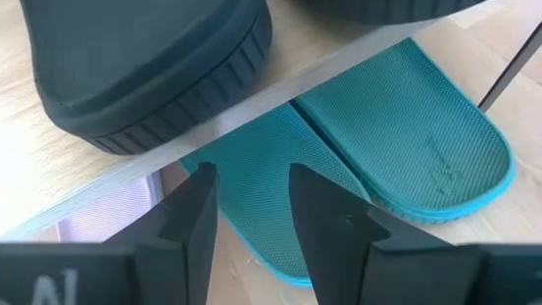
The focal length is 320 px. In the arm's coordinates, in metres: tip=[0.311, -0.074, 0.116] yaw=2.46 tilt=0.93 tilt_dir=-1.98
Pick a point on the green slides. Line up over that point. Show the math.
Green slides: at (405, 138)
Where the gripper would land: (305, 239)
Gap right in the picture ≈ 0.071 m
Gap up in the picture ≈ 0.057 m
Picture right, in the arm's axes = (cos(yaw), sin(yaw)) = (cos(2.46), sin(2.46)) = (-0.777, 0.630)
Picture up, in the arm's axes = (-sin(yaw), cos(yaw)) = (-0.630, -0.777)
Move = gap right · picture right + gap up · picture up = 0.071 · (-0.777, 0.630) + 0.057 · (-0.630, -0.777) = (-0.091, 0.000) m
New position = tip + move = (0.311, -0.074) + (-0.091, 0.000) = (0.220, -0.074) m
Length of the move = √((-0.091)² + 0.000²) = 0.091 m
Lined up already (within 0.02 m)? 0.091 ≥ 0.02, so no
